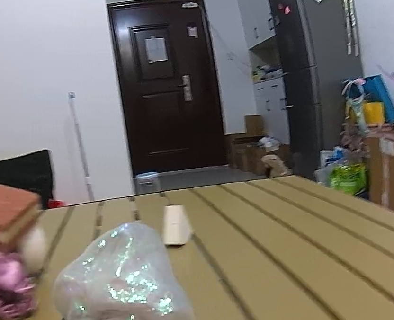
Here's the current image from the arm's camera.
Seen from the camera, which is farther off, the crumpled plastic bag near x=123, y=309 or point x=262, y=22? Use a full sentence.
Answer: When the crumpled plastic bag near x=123, y=309 and point x=262, y=22 are compared by camera distance, the farther is point x=262, y=22.
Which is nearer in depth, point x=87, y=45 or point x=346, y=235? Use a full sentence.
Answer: In the comparison between point x=87, y=45 and point x=346, y=235, the closer to the camera is point x=346, y=235.
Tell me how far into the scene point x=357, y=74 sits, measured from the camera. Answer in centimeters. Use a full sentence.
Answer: From where the picture was taken, point x=357, y=74 is about 265 cm away.
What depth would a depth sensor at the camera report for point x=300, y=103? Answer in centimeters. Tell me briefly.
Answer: Point x=300, y=103 is at a depth of 285 cm.
